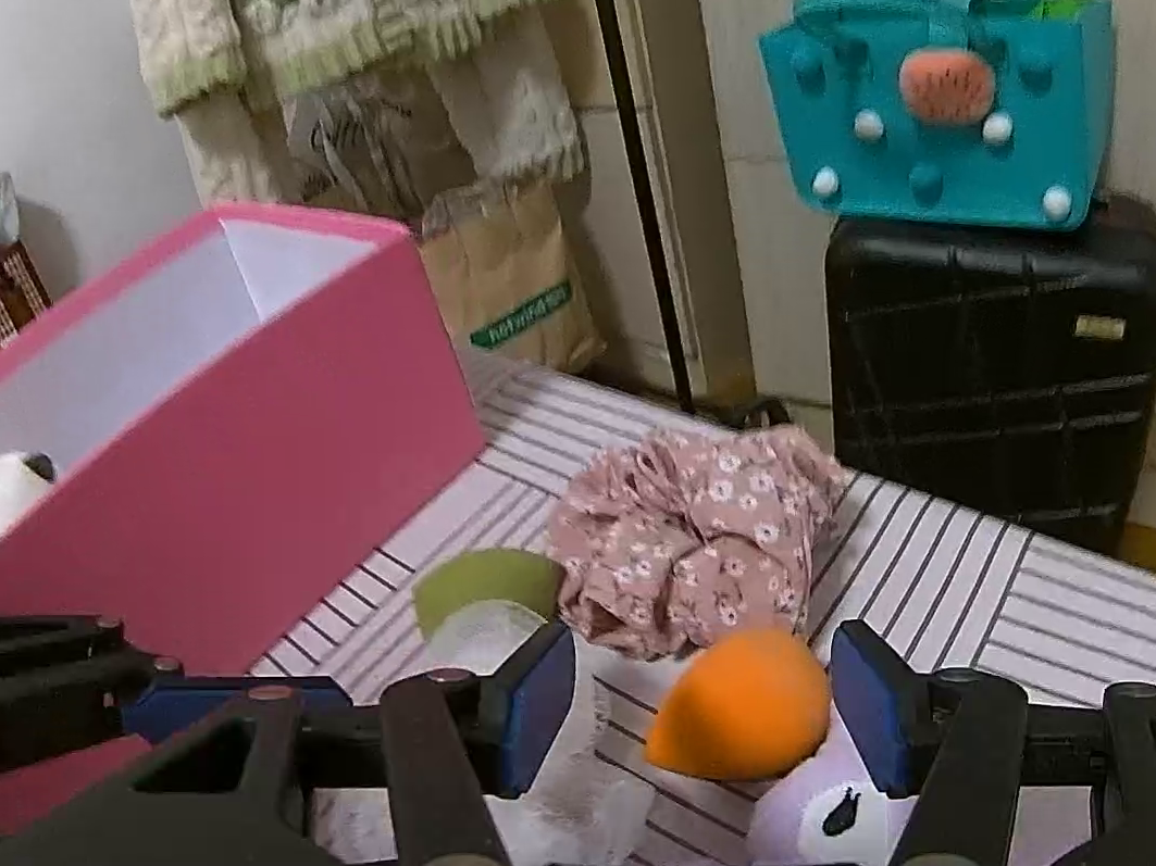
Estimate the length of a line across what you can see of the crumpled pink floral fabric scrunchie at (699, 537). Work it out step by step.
Actual span ≈ 9.4 cm
Edges: (558, 566), (837, 504)
Span in pixels = sqrt((837 - 558)^2 + (566 - 504)^2) = 286 px
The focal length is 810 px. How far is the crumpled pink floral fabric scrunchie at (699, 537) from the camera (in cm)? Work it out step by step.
Depth = focal length * actual span / span in pixels = 810 * 9.4 / 286 = 26.6 cm
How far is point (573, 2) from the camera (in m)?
1.049
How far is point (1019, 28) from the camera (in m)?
0.566
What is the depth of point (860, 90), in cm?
67.2
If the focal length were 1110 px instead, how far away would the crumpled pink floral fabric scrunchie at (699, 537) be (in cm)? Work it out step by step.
Depth = focal length * actual span / span in pixels = 1110 * 9.4 / 286 = 36.5 cm
